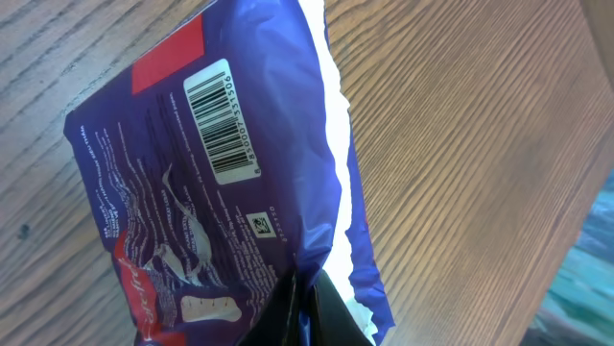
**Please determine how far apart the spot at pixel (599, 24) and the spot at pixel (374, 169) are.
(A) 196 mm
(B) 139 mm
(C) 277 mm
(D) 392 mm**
D

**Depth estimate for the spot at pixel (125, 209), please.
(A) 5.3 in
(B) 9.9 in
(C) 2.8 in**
A

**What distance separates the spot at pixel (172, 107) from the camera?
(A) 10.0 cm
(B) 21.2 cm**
A

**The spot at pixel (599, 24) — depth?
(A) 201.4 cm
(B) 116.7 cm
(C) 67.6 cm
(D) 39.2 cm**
D

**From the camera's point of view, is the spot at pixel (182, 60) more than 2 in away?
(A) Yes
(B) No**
A

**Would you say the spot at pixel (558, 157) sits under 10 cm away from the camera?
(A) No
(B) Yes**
A

